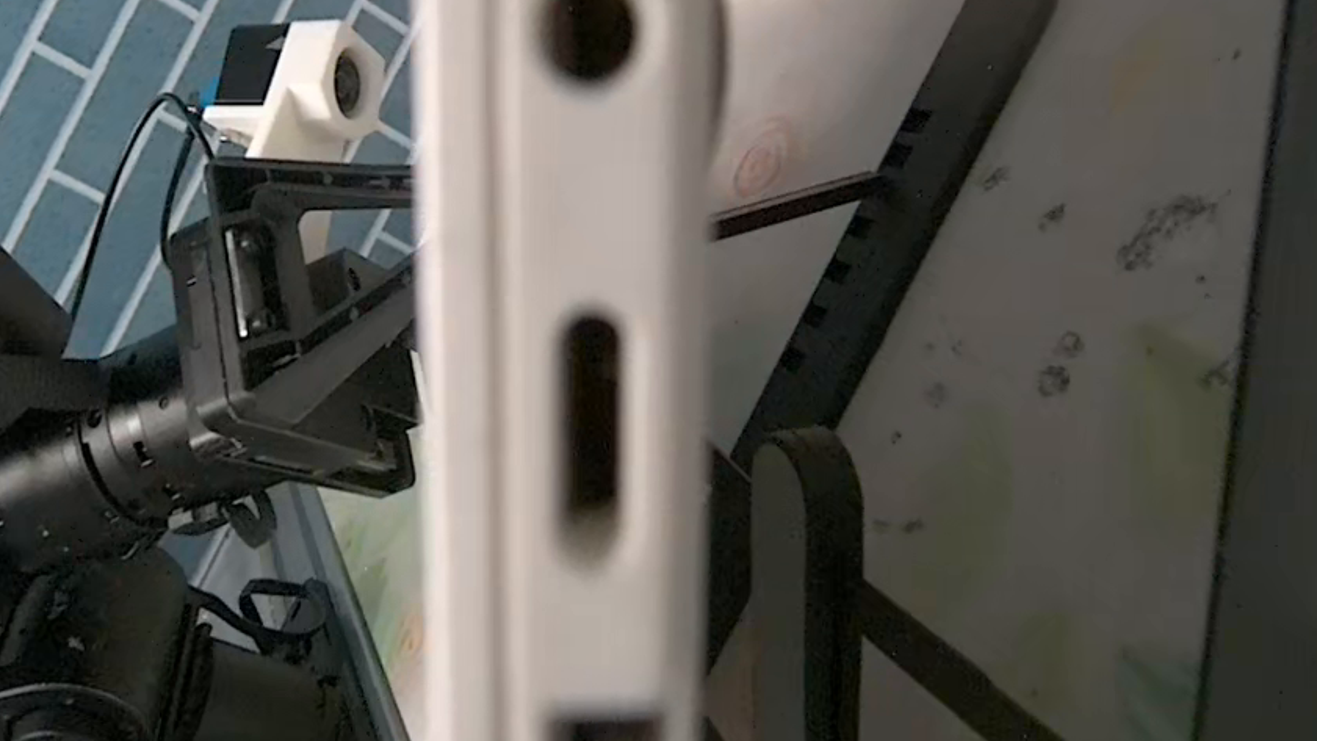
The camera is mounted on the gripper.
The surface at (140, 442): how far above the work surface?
~14.8 cm
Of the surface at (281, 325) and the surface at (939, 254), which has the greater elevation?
the surface at (281, 325)
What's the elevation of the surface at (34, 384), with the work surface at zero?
~17.9 cm
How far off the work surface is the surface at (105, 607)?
~11.9 cm
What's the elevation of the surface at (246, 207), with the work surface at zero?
~15.8 cm
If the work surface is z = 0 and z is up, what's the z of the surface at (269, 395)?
~13.7 cm
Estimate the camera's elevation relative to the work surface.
~19.7 cm
